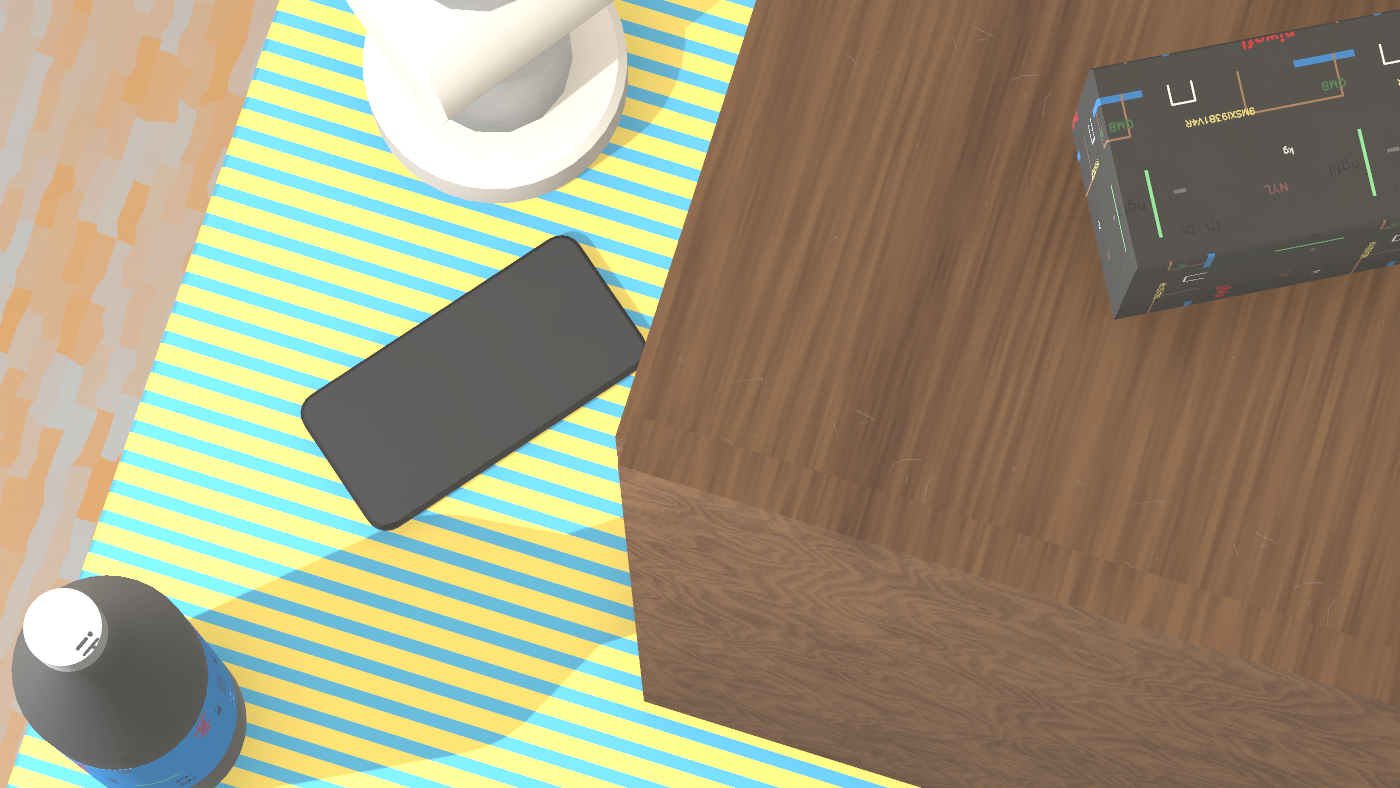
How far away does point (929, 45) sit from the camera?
134.4cm

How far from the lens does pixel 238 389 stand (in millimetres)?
1924

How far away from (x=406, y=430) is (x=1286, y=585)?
681 mm

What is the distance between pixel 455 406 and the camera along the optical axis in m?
1.914

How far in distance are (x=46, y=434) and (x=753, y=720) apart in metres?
0.837

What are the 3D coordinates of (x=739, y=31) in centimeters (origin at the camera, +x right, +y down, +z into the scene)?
(1.8, -16.9, 195.7)

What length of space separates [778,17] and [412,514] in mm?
606

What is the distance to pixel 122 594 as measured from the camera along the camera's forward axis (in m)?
1.694

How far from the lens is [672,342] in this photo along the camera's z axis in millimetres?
1325

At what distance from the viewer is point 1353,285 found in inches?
52.31

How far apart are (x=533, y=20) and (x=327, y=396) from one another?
24.8 cm

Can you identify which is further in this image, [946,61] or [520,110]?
[520,110]

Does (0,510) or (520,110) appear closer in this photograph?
(520,110)

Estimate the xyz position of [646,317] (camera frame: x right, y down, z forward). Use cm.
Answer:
(-2.5, -3.5, 193.0)

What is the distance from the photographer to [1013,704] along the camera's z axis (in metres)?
1.552

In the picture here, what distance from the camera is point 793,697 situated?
1724 mm

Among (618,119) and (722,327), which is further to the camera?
(618,119)

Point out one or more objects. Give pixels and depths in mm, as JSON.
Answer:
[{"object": "phone", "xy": [473, 382], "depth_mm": 1916}]
